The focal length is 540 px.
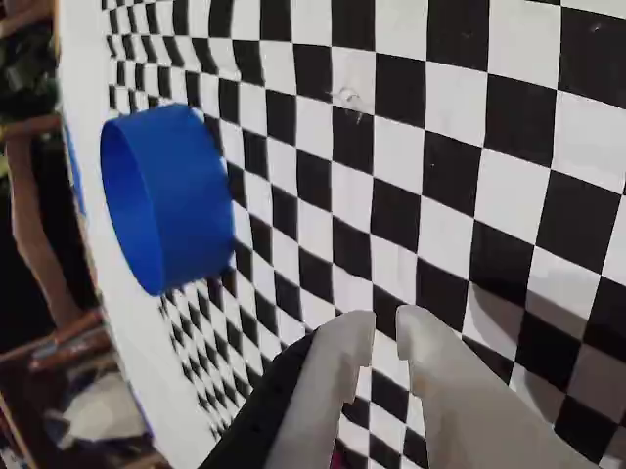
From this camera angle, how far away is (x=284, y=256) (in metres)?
0.226

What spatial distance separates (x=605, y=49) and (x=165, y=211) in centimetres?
19.4

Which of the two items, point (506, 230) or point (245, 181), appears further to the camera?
point (245, 181)

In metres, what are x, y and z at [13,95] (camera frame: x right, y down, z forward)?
(-0.647, -0.259, 0.790)

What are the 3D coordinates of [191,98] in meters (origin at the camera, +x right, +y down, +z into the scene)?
(-0.081, -0.067, 0.254)

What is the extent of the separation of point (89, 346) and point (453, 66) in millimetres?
1293

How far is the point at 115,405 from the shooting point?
3.945ft

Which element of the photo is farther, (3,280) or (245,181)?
(3,280)

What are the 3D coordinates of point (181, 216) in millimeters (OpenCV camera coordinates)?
(-78, -7, 236)

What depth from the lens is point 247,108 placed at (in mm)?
213

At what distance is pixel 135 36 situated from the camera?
289 mm

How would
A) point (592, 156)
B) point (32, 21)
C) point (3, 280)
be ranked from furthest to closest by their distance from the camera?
point (3, 280) → point (32, 21) → point (592, 156)

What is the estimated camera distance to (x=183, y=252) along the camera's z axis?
0.243 meters

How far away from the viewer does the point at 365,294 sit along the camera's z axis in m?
0.192

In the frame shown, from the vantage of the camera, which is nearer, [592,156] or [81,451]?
[592,156]

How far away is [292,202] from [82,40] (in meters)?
0.319

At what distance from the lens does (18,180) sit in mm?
693

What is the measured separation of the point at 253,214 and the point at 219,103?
0.054 metres

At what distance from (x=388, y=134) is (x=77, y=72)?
15.52 inches

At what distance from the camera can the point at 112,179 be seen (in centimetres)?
30.0

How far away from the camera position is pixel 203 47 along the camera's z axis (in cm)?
22.3

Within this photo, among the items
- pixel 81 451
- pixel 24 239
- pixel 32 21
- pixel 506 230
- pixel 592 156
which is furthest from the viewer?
pixel 81 451

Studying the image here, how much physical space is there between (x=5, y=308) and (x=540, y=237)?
1.247 m
